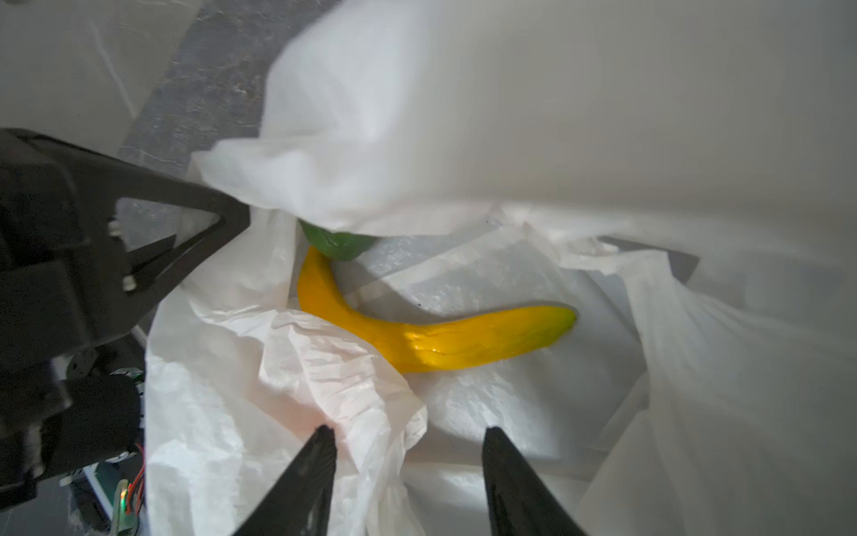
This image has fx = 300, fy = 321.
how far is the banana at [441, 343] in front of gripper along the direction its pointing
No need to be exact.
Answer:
About 8cm
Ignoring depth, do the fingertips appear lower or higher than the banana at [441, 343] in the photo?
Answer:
Lower
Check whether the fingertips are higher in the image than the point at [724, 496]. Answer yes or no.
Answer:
Yes
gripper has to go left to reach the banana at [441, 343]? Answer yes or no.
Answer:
No
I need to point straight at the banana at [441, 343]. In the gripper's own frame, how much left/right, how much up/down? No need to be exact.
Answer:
Right: 2cm / down: 3cm
